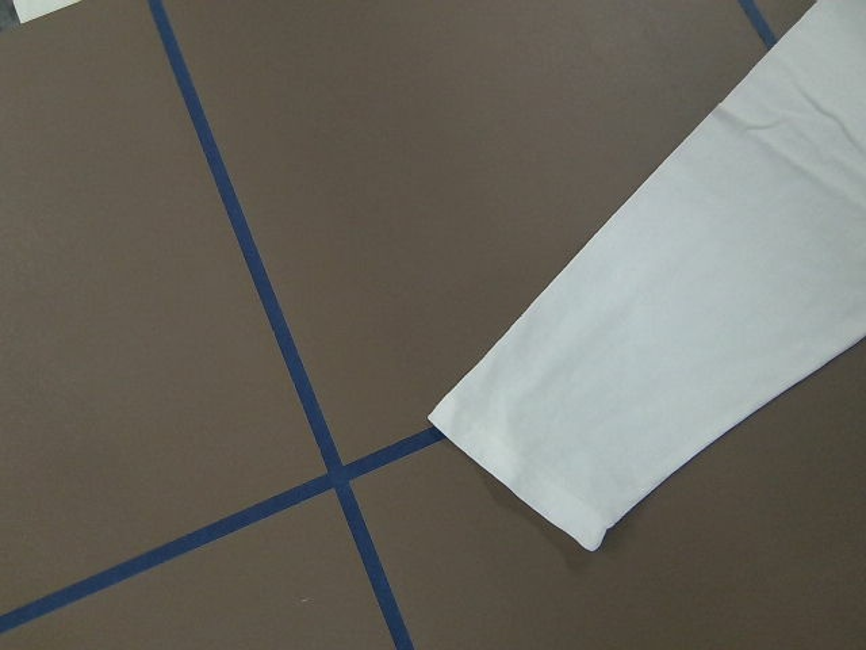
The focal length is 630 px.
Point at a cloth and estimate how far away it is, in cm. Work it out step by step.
Pixel: (720, 287)
Endpoints: (632, 196), (813, 370)
Apparent size = √((813 − 632)² + (370 − 196)²) = 251 px
Real size ≈ 16.1 cm
Distance from the camera = focal length × real size / apparent size = 630 × 16.1 / 251 = 40.4 cm
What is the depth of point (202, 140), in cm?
44.2
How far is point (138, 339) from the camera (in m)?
0.414
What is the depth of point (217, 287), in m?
0.420
